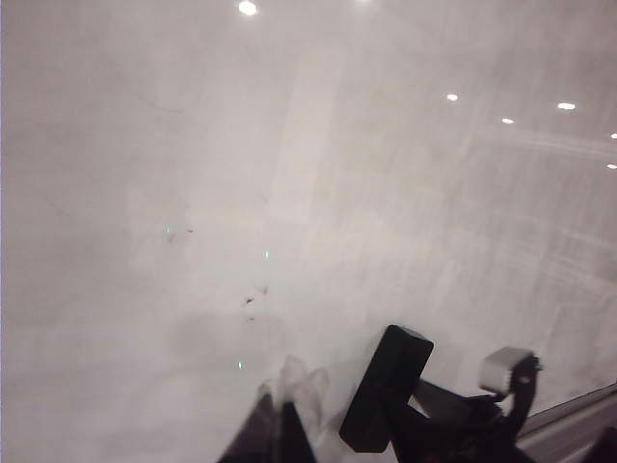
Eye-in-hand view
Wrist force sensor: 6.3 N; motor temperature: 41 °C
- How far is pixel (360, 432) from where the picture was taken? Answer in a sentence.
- The camera sees pixel (360, 432) at a depth of 421 millimeters.
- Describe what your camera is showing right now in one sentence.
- A pale, slightly shiny surface with a few small dark marks and bright light reflections fills most of the view, with a black box-like object and other dark, blurry parts along the bottom right.
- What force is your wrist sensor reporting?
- 6.3 N
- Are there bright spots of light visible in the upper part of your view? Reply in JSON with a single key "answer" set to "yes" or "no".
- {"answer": "yes"}
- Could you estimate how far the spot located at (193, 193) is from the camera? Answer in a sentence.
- In this image, the depth of the spot located at (193, 193) is roughly 274 millimeters.
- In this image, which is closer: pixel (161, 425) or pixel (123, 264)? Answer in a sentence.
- Of pixel (161, 425) and pixel (123, 264), the one in front from the camera's view is pixel (123, 264).
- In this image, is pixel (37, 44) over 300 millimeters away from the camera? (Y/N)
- N.
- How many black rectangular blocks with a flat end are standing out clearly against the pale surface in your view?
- One
